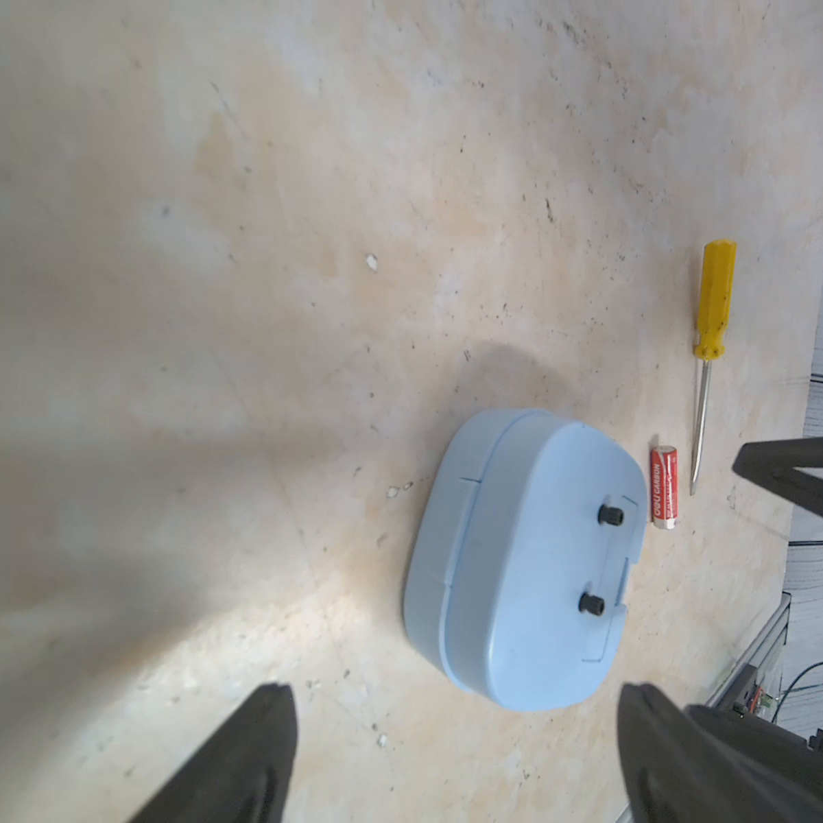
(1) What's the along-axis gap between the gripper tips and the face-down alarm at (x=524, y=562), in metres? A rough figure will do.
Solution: ~0.04 m
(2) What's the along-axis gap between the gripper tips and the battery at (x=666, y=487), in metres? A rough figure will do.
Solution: ~0.17 m
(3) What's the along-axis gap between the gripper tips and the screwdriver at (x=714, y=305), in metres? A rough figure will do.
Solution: ~0.23 m
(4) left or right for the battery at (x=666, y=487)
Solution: Right
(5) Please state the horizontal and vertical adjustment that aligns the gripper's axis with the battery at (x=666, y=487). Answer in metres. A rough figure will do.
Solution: Right 0.13 m, down 0.06 m
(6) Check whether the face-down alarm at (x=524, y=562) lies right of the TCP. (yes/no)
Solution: Yes
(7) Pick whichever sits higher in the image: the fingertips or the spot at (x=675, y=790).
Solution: The fingertips
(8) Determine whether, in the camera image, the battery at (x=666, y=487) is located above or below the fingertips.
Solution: Above
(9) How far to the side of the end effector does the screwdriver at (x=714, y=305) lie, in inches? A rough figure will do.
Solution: Right 7 in
